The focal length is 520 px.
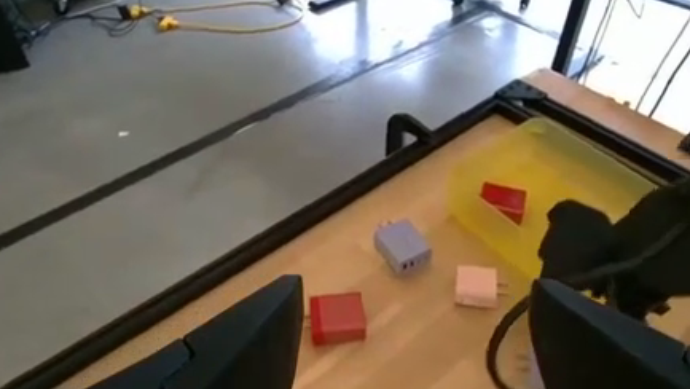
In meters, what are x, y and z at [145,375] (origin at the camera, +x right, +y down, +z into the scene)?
(-0.025, 0.022, 0.064)

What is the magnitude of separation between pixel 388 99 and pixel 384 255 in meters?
1.806

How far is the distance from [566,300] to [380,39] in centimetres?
276.3

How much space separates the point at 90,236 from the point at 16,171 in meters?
0.519

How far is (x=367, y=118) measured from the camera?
222.0 centimetres

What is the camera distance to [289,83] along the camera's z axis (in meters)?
2.418

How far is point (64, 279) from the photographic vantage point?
162.8 centimetres

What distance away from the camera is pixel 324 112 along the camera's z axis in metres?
2.260

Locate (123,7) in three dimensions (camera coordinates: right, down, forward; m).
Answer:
(-1.225, -1.037, 2.925)

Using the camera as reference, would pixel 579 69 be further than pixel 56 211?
Yes

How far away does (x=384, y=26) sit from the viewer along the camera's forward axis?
2821 millimetres

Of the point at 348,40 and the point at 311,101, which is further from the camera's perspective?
the point at 348,40

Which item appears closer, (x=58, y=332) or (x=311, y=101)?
(x=58, y=332)

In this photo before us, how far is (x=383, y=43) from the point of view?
2.693 meters

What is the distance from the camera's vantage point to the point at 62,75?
2482mm

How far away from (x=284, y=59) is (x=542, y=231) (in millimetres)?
2135

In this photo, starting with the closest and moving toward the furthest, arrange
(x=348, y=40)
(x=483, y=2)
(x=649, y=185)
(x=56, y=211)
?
1. (x=649, y=185)
2. (x=56, y=211)
3. (x=348, y=40)
4. (x=483, y=2)

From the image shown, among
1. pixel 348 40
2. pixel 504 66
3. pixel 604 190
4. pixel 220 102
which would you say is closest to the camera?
pixel 604 190

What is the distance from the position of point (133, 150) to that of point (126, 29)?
41.39 inches

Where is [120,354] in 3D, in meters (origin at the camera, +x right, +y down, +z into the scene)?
(-0.225, 0.161, 0.519)

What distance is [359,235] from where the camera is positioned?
633 millimetres

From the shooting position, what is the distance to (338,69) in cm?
251.2

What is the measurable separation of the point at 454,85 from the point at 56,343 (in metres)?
1.877
